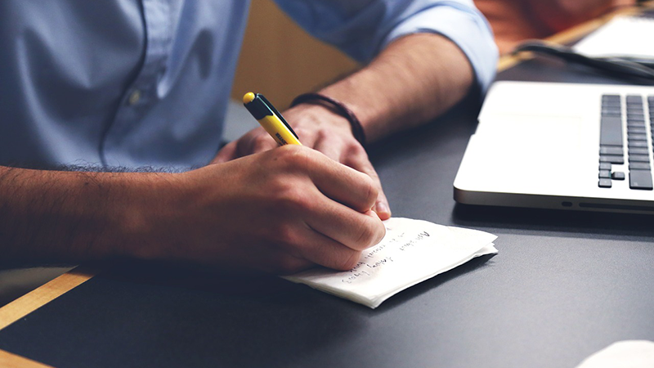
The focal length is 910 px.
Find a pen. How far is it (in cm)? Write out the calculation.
Position in the image: (270, 119)
Endpoints: (245, 93), (300, 145)
Span in pixels = √((300 − 245)² + (145 − 93)²) = 76 px
Real span ≈ 4.2 cm
Depth = focal length × real span / span in pixels = 910 × 4.2 / 76 = 50.3 cm
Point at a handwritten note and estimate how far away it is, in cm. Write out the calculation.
Position in the image: (400, 260)
Endpoints: (286, 278), (494, 235)
Span in pixels = √((494 − 286)² + (278 − 235)²) = 212 px
Real span ≈ 11.7 cm
Depth = focal length × real span / span in pixels = 910 × 11.7 / 212 = 50.2 cm
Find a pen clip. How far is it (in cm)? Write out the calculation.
Position in the image: (277, 114)
Endpoints: (258, 93), (299, 138)
Span in pixels = √((299 − 258)² + (138 − 93)²) = 61 px
Real span ≈ 3.4 cm
Depth = focal length × real span / span in pixels = 910 × 3.4 / 61 = 50.7 cm
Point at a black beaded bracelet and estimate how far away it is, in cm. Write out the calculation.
Position in the image: (337, 109)
Endpoints: (304, 93), (365, 133)
Span in pixels = √((365 − 304)² + (133 − 93)²) = 73 px
Real span ≈ 5.4 cm
Depth = focal length × real span / span in pixels = 910 × 5.4 / 73 = 67.3 cm
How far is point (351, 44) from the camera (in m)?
0.971
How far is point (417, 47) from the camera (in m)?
0.790
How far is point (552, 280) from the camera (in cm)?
49.1
